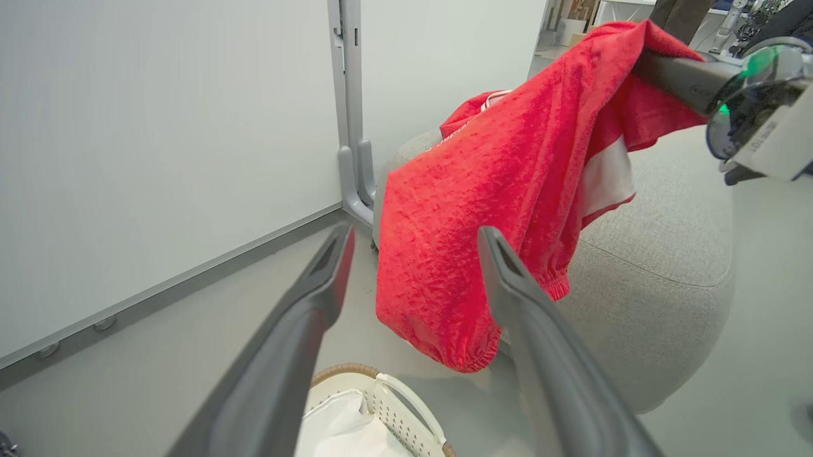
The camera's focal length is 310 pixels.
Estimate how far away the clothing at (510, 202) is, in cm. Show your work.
True size: about 29.1 cm
Opposite edges: (383, 322), (679, 43)
Size in pixels = sqrt((679 - 383)^2 + (322 - 43)^2) = 407 px
Depth = focal length * true size / size in pixels = 310 * 29.1 / 407 = 22.2 cm
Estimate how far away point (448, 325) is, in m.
0.258
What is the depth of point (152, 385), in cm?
51.0
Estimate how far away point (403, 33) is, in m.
0.773
